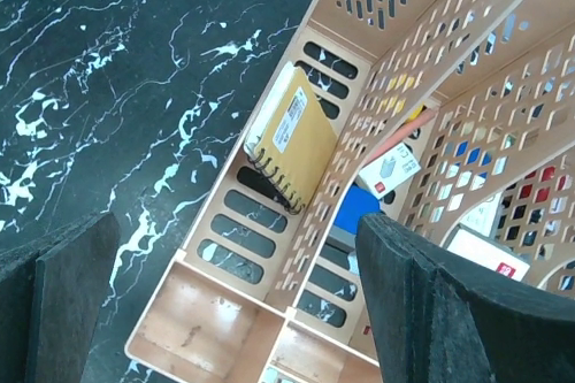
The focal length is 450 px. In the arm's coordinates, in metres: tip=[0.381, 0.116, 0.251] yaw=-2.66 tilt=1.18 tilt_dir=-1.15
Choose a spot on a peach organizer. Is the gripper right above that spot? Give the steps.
Peach organizer: pixel (235, 327)
Spot straight below the gripper: (192, 270)
Offset right in the picture ≈ 0.036 m
Offset up in the picture ≈ -0.044 m
Picture right, in the arm's axes = (cos(yaw), sin(yaw)) = (cos(-2.66), sin(-2.66)) = (-0.886, -0.463)
Picture up, in the arm's axes = (-sin(yaw), cos(yaw)) = (0.463, -0.886)
Move = offset right × picture right + offset up × picture up = 0.036 × (-0.886, -0.463) + (-0.044) × (0.463, -0.886) = (-0.052, 0.022) m
Target = tip + move = (0.381, 0.116) + (-0.052, 0.022) = (0.329, 0.138) m
Length of the move = √((-0.052)² + 0.022²) = 0.056 m
Lined up (within 0.02 m)? 0.056 ≥ 0.02, so no
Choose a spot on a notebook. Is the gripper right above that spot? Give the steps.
Notebook: pixel (291, 136)
Spot straight below the gripper: (192, 270)
Offset right in the picture ≈ 0.067 m
Offset up in the picture ≈ 0.096 m
Picture right, in the arm's axes = (cos(yaw), sin(yaw)) = (cos(-2.66), sin(-2.66)) = (-0.886, -0.463)
Picture up, in the arm's axes = (-sin(yaw), cos(yaw)) = (0.463, -0.886)
Move = offset right × picture right + offset up × picture up = 0.067 × (-0.886, -0.463) + 0.096 × (0.463, -0.886) = (-0.015, -0.116) m
Target = tip + move = (0.381, 0.116) + (-0.015, -0.116) = (0.366, 0.000) m
Length of the move = √((-0.015)² + (-0.116)²) = 0.117 m
Lined up (within 0.02 m)? 0.117 ≥ 0.02, so no
